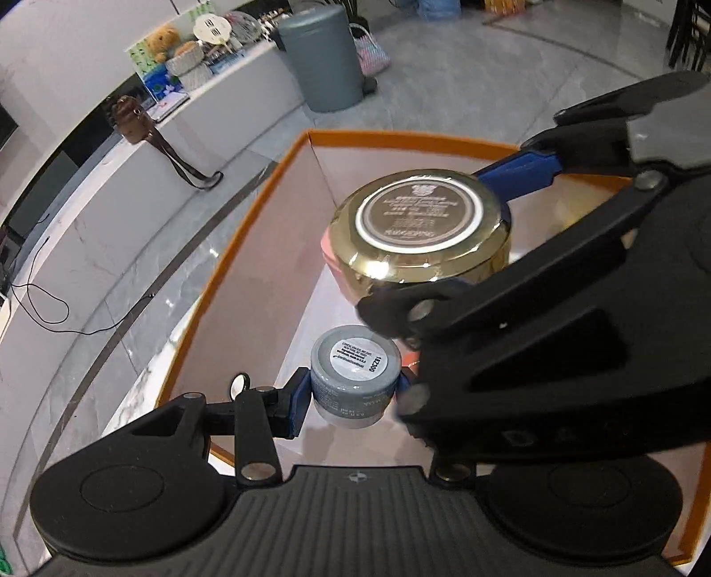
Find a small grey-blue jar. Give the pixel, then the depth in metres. (x=353, y=382), 0.129 m
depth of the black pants No black pants in this image
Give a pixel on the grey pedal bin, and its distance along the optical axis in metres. (x=327, y=60), 0.936 m
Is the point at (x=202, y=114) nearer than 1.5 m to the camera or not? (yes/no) Yes
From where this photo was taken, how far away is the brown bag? 0.777 m
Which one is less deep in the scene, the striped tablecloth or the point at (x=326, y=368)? Not in the image
